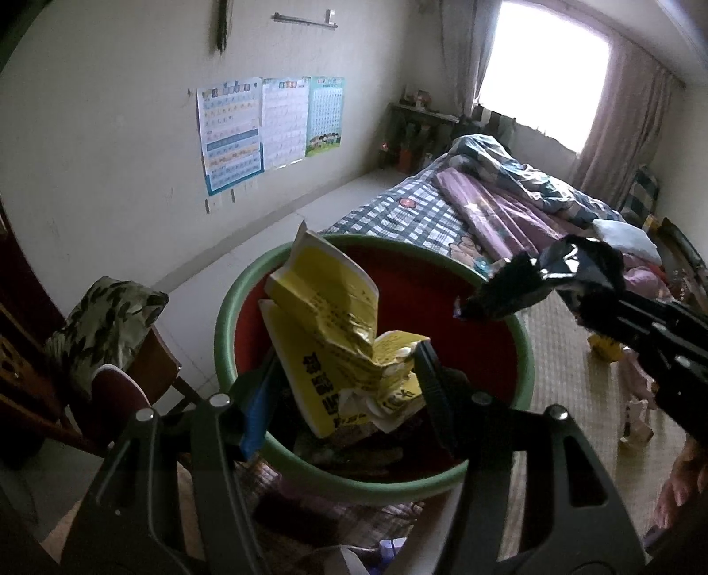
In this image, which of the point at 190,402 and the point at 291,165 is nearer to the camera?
the point at 190,402

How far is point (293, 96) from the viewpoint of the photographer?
1322 millimetres

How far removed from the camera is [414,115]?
7.725 ft

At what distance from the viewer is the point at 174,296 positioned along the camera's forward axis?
1.219 metres

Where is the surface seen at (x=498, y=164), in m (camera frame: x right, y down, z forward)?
(0.872, -0.678, 1.366)

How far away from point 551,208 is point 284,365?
166.7cm

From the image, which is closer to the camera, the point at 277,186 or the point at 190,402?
the point at 190,402

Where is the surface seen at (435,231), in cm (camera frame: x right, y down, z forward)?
(32.0, -18.0, 101.9)

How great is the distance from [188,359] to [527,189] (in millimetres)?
2020

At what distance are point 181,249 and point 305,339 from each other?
142.7 cm

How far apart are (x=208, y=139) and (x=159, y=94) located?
1.215 feet

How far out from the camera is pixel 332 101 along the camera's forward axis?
1618mm

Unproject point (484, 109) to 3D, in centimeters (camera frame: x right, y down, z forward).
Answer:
(127.9, -163.6, 205.8)

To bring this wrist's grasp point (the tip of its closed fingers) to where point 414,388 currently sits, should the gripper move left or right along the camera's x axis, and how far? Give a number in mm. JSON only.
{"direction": "right", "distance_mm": 27}

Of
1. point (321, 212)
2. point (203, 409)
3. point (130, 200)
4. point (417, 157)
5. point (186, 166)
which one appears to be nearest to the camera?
point (203, 409)

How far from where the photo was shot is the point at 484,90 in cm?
195.1

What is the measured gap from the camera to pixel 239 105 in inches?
42.27

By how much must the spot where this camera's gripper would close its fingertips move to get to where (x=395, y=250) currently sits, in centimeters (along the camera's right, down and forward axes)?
(4.4, -6.3, 14.8)

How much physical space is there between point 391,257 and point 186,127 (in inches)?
46.79

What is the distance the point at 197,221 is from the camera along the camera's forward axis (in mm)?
1232

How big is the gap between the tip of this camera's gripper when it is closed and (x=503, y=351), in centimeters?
14.9

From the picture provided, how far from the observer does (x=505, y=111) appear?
6.481 ft

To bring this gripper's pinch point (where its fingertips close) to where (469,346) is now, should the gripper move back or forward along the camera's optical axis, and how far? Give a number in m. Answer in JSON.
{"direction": "forward", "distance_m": 0.115}

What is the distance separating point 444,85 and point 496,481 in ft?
9.906

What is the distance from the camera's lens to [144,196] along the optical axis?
0.895 meters

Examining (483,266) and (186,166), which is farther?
(186,166)

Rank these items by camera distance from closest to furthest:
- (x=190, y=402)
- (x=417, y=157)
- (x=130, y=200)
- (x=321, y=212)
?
(x=190, y=402), (x=130, y=200), (x=321, y=212), (x=417, y=157)
